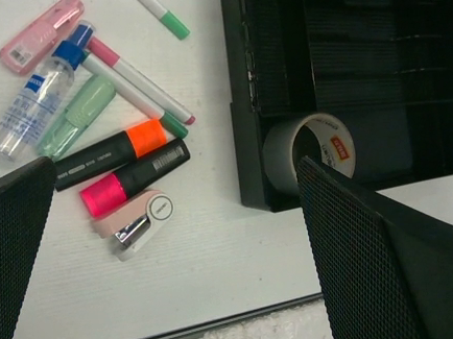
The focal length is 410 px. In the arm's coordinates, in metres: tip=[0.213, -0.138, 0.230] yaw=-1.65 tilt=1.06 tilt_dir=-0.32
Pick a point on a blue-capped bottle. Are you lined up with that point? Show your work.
Blue-capped bottle: at (25, 120)
Going straight down, the gripper lands at: (79, 184)
Error right in the image ≈ -0.046 m
Error up in the image ≈ 0.050 m
Image right, in the arm's axes = (cos(yaw), sin(yaw)) = (cos(-1.65), sin(-1.65)) = (-0.079, -0.997)
Image up, in the arm's axes = (-sin(yaw), cos(yaw)) = (0.997, -0.079)
Move = error right × image right + error up × image up = -0.046 × (-0.079, -0.997) + 0.050 × (0.997, -0.079) = (0.053, 0.042) m
Goal = tip + move = (0.213, -0.138) + (0.053, 0.042) = (0.266, -0.096) m
Length of the move = √(0.053² + 0.042²) = 0.068 m
Lined up (within 0.02 m)? 0.068 ≥ 0.02, so no
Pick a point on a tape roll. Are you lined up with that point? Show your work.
Tape roll: at (283, 153)
Going straight down, the gripper lands at: (79, 184)
Error right in the image ≈ 0.185 m
Error up in the image ≈ 0.030 m
Image right, in the arm's axes = (cos(yaw), sin(yaw)) = (cos(-1.65), sin(-1.65)) = (-0.079, -0.997)
Image up, in the arm's axes = (-sin(yaw), cos(yaw)) = (0.997, -0.079)
Move = error right × image right + error up × image up = 0.185 × (-0.079, -0.997) + 0.030 × (0.997, -0.079) = (0.015, -0.187) m
Goal = tip + move = (0.213, -0.138) + (0.015, -0.187) = (0.228, -0.325) m
Length of the move = √(0.015² + (-0.187)²) = 0.188 m
Lined up (within 0.02 m)? 0.188 ≥ 0.02, so no
